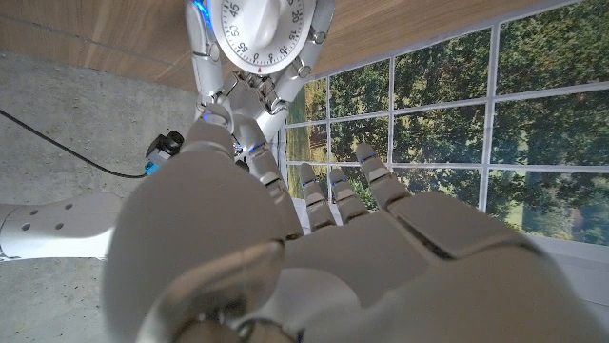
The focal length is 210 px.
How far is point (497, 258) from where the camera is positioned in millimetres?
53

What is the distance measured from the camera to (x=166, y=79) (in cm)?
74.1

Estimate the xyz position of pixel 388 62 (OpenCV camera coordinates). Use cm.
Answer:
(23.6, -27.9, 56.2)

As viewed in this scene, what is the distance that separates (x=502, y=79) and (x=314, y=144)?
19.10 inches

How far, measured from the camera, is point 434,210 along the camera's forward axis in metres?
0.07

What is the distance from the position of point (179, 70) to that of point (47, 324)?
2.653 ft

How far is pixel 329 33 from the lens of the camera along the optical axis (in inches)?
18.74

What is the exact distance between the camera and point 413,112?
537 mm

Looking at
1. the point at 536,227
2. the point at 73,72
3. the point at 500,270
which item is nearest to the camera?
the point at 500,270

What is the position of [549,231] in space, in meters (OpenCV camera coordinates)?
(0.489, 0.098, 0.415)

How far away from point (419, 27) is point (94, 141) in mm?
964

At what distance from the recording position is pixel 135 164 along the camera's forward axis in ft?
2.50

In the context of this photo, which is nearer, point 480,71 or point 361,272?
point 361,272

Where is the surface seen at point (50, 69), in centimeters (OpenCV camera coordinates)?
(-71.4, -28.4, 60.8)

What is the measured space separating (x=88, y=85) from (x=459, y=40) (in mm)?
1034

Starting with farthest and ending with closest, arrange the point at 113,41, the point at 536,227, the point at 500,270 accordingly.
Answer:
the point at 113,41
the point at 536,227
the point at 500,270

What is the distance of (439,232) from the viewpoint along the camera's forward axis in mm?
63

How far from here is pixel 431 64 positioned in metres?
0.50

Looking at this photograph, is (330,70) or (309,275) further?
(330,70)

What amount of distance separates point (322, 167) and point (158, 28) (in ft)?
1.78

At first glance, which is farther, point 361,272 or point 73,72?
point 73,72

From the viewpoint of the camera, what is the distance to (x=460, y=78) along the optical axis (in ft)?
1.54

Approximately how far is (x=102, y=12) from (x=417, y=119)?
0.71 m
